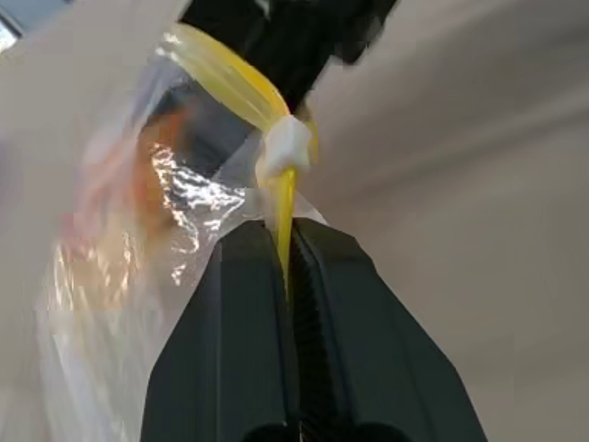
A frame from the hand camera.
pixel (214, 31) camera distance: 16 cm.
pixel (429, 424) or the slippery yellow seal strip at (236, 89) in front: Pixel (429, 424).
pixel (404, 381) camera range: 7 cm.
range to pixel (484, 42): 25 cm.
